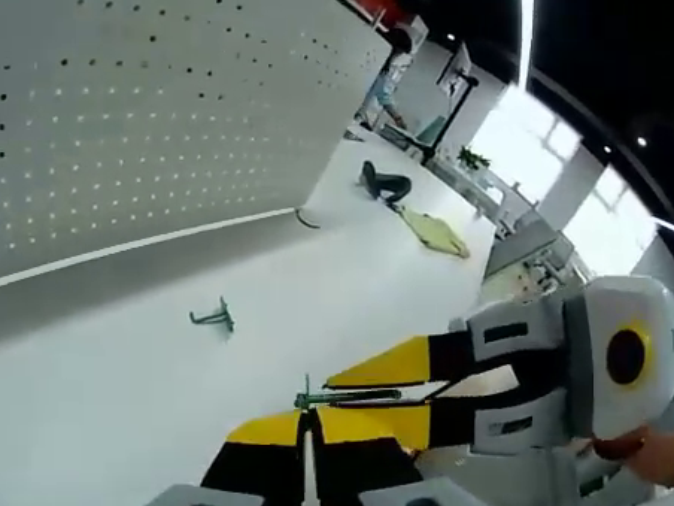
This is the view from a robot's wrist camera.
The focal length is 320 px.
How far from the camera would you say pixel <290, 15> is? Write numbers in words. twenty-eight centimetres
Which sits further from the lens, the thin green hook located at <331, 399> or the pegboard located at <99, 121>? the pegboard
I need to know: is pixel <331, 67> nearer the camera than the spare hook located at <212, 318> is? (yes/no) no
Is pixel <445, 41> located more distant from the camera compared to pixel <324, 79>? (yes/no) yes
